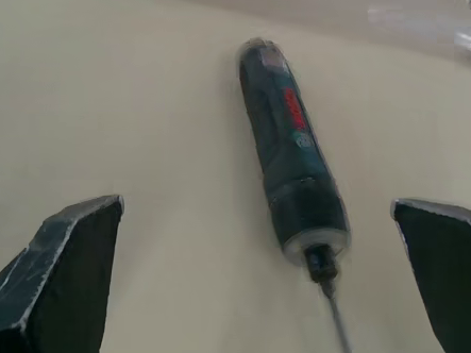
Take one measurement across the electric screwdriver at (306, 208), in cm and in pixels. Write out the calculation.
Actual size ≈ 3.6 cm
Edge pixels: (271, 217), (342, 199)
Apparent size = √((342 - 271)² + (217 - 199)²) = 73 px
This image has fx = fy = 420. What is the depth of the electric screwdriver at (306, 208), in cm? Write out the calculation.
Depth = focal length × actual size / apparent size = 420 × 3.6 / 73 = 20.7 cm
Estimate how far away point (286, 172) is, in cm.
20.7
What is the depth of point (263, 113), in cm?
24.0
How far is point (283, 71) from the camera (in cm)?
26.2
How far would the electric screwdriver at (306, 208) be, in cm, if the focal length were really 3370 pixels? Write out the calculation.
Depth = focal length × actual size / apparent size = 3370 × 3.6 / 73 = 166.2 cm
